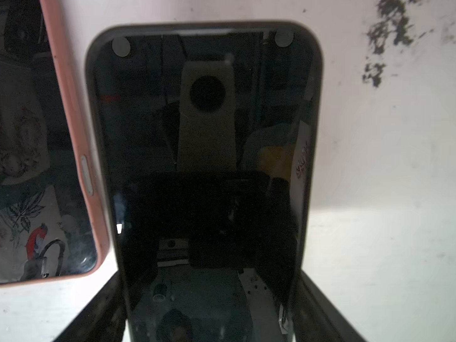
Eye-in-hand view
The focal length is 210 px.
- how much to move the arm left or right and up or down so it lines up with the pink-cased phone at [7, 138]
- left 10.1 cm, then up 4.8 cm
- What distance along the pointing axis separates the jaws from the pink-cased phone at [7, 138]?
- approx. 4.0 cm
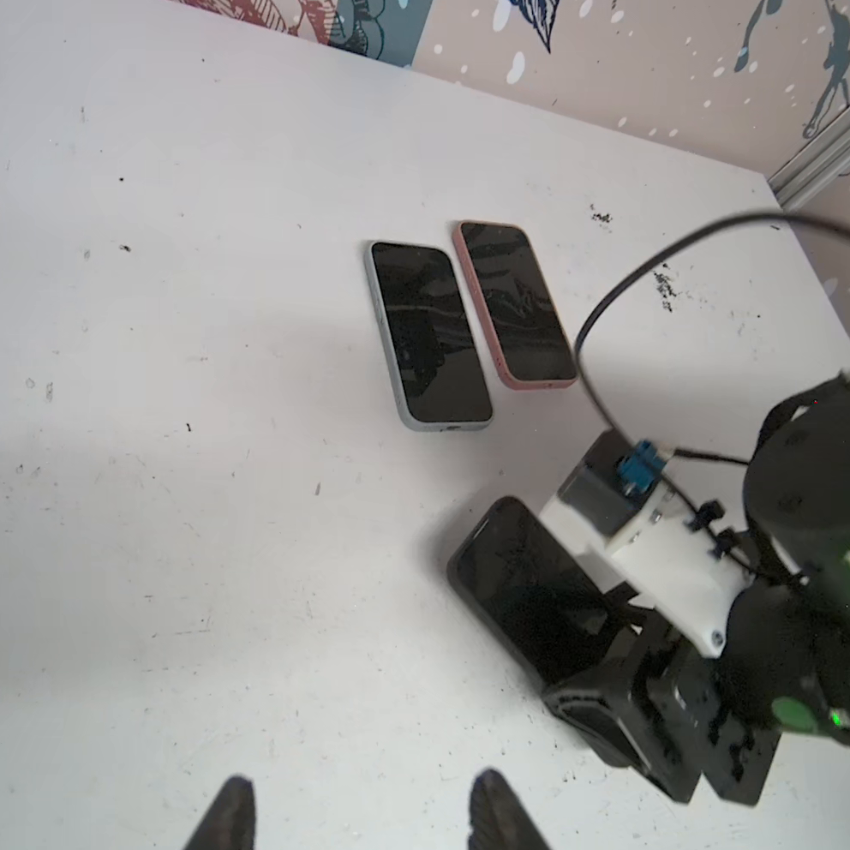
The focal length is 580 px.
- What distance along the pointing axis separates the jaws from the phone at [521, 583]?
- approx. 21.9 cm
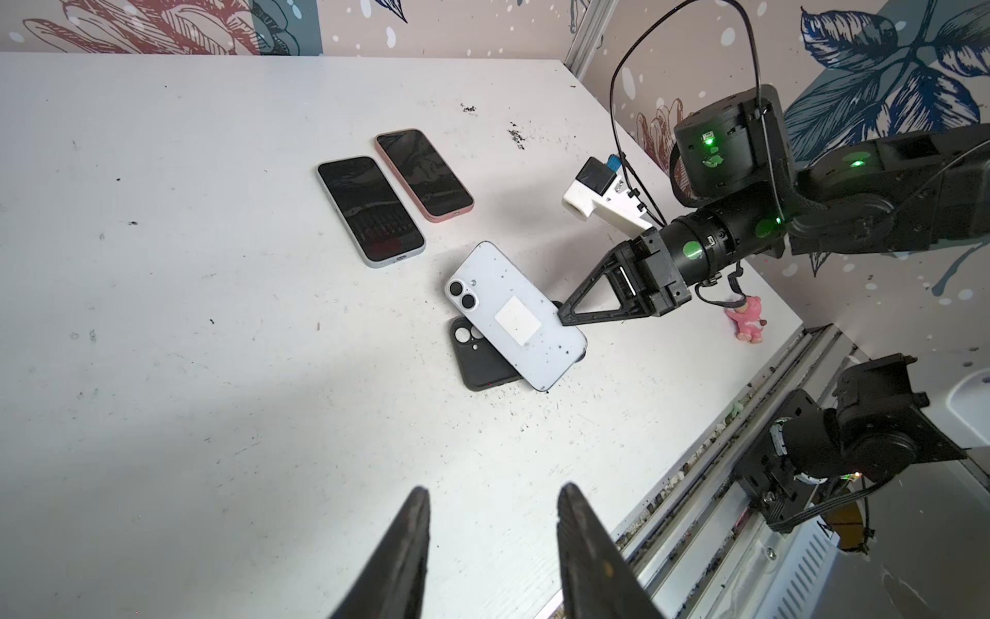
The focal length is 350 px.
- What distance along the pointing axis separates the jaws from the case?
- approx. 23.1 cm
